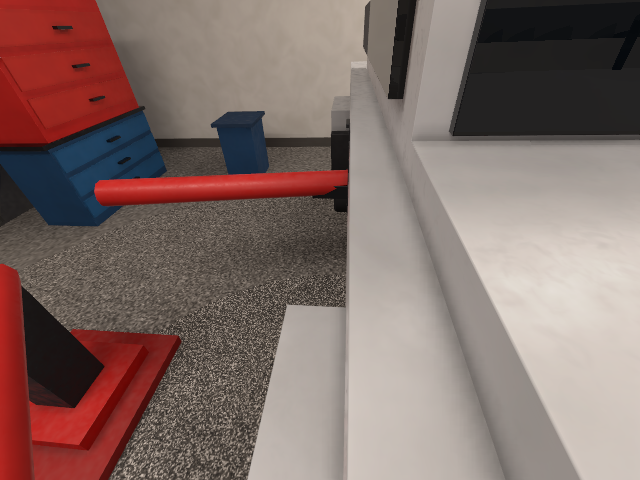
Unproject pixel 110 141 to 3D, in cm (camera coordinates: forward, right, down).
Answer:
(360.2, -274.2, -128.9)

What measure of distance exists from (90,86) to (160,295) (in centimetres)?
284.3

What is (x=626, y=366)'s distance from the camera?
220 millimetres

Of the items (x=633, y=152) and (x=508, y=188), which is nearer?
(x=508, y=188)

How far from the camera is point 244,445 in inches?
64.10

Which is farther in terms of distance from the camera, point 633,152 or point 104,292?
point 104,292

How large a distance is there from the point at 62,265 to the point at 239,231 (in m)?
1.873

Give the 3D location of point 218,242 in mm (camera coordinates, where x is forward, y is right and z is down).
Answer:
(3184, -1174, 29)

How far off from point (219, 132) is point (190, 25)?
2.166 metres

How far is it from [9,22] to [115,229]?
2117 mm

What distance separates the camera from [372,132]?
1.024 meters

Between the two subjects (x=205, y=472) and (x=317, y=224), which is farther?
(x=317, y=224)

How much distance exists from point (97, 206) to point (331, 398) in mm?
4171

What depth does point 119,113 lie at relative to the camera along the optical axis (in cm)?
382.4

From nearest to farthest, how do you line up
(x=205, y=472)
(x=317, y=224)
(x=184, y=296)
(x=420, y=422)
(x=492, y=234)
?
(x=420, y=422) → (x=492, y=234) → (x=205, y=472) → (x=184, y=296) → (x=317, y=224)

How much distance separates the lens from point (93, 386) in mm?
1754

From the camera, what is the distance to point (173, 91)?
16.960ft

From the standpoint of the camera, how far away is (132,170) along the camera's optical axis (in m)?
4.057

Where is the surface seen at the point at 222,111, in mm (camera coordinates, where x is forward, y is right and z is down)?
(5314, -1882, -2481)

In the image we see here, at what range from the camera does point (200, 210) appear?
3.762m

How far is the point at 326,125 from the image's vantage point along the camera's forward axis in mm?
5302

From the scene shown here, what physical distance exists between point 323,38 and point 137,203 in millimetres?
4301

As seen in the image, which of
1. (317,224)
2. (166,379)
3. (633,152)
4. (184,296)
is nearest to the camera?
(633,152)
